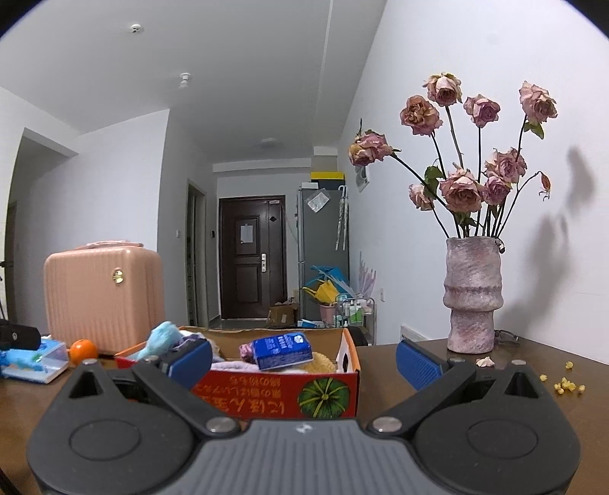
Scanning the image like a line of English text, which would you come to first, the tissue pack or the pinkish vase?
the tissue pack
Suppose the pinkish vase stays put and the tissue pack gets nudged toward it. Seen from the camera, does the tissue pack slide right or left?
right
